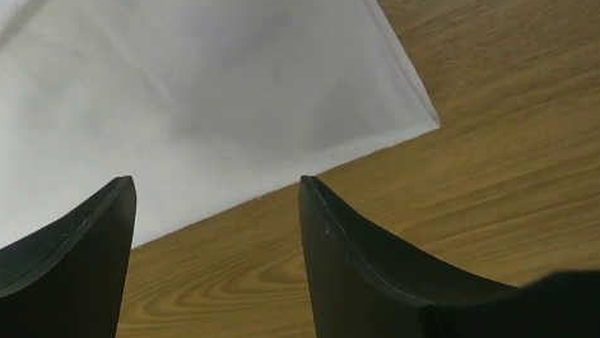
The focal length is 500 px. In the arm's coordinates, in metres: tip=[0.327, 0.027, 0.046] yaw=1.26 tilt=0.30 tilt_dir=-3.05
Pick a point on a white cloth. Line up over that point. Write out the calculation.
White cloth: at (208, 54)
Spot straight below the gripper: (228, 124)
Error right in the picture ≈ -0.006 m
Error up in the picture ≈ 0.028 m
Picture right, in the arm's axes = (cos(yaw), sin(yaw)) = (cos(1.26), sin(1.26)) = (0.306, 0.952)
Picture up, in the arm's axes = (-sin(yaw), cos(yaw)) = (-0.952, 0.306)
Move = error right · picture right + error up · picture up = -0.006 · (0.306, 0.952) + 0.028 · (-0.952, 0.306) = (-0.028, 0.003) m
Target = tip + move = (0.327, 0.027) + (-0.028, 0.003) = (0.299, 0.030) m
Distance to move = √((-0.028)² + 0.003²) = 0.028 m
Lined up to begin with (within 0.02 m)? 0.028 ≥ 0.02, so no
